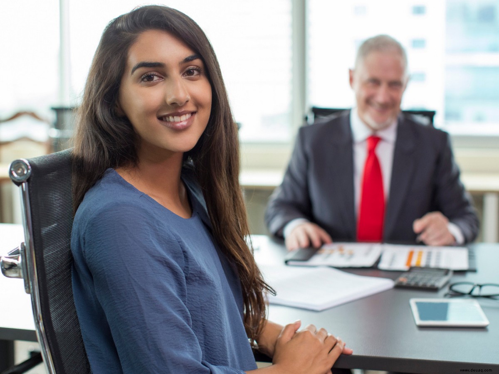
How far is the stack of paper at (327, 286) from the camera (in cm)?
142.9
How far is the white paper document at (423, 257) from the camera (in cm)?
168.5
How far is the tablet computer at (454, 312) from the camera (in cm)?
122.9
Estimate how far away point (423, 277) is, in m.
1.471
